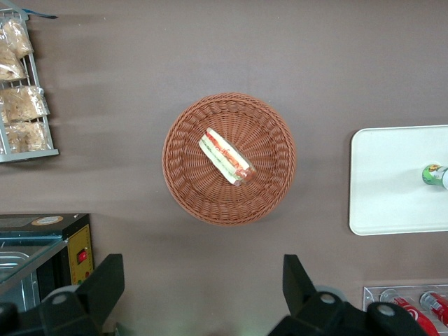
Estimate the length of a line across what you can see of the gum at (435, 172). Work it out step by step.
True size ≈ 4.8 cm
Endpoints: (435, 164), (435, 185)
Size in pixels = 185 - 164 = 21 px
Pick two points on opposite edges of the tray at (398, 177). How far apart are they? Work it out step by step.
True size ≈ 25.9 cm
Endpoints: (398, 127), (398, 233)
Size in pixels = 233 - 127 = 106 px
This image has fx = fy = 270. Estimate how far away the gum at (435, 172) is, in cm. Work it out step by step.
Distance = focal length × true size / size in pixels = 270 × 4.8 / 21 = 61.7 cm
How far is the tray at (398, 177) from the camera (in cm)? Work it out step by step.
Distance = focal length × true size / size in pixels = 270 × 25.9 / 106 = 66.0 cm
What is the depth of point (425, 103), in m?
0.62
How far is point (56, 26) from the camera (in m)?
0.58
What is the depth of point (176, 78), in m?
0.60
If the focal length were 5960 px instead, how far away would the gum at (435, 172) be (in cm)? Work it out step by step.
Distance = focal length × true size / size in pixels = 5960 × 4.8 / 21 = 1362.3 cm
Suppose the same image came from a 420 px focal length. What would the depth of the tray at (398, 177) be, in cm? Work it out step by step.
Distance = focal length × true size / size in pixels = 420 × 25.9 / 106 = 102.6 cm
